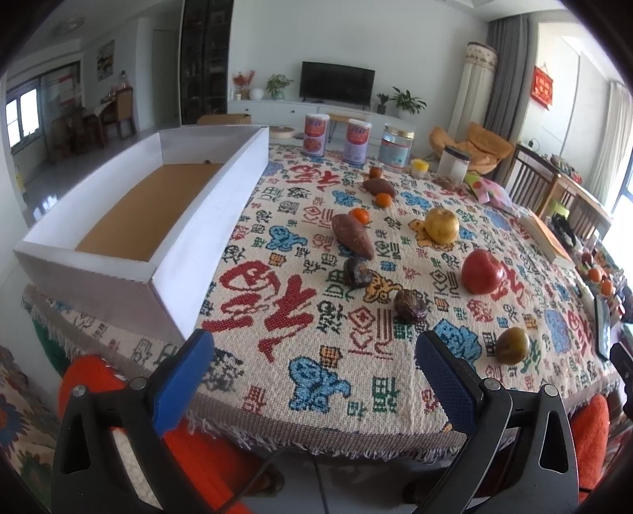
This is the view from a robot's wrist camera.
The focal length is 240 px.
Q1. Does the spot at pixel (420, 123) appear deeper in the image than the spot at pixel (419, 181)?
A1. yes

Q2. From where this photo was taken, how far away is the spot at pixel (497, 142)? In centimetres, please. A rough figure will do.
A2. 165

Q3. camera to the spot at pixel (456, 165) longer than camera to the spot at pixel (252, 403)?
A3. yes

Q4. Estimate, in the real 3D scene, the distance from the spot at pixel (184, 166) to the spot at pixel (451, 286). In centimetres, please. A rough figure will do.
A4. 62

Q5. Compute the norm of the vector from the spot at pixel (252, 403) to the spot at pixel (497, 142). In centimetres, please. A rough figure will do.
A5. 267

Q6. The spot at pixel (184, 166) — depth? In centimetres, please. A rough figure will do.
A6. 51

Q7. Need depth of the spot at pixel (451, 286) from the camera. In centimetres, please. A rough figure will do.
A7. 31

